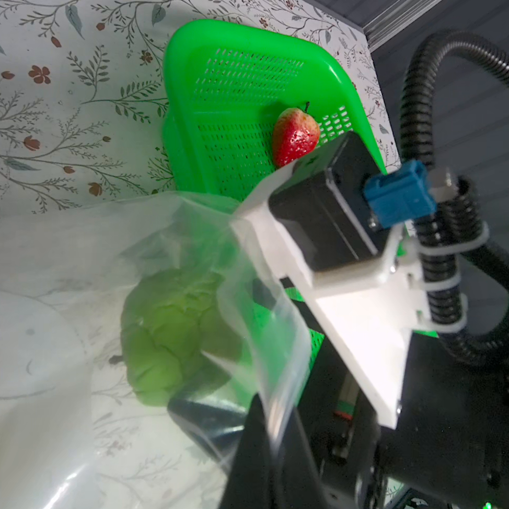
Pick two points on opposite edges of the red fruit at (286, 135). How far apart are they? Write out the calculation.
Real span ~ 5.9 cm
Edges: (271, 144), (315, 121)
Span in pixels = sqrt((315 - 271)**2 + (144 - 121)**2) = 50 px
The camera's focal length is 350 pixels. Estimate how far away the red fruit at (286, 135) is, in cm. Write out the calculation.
Depth = focal length * real span / span in pixels = 350 * 5.9 / 50 = 41.3 cm
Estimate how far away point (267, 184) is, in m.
0.119
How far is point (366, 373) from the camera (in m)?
0.120
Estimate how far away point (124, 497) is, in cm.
24.9
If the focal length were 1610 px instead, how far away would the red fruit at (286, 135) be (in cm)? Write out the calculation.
Depth = focal length * real span / span in pixels = 1610 * 5.9 / 50 = 190.0 cm
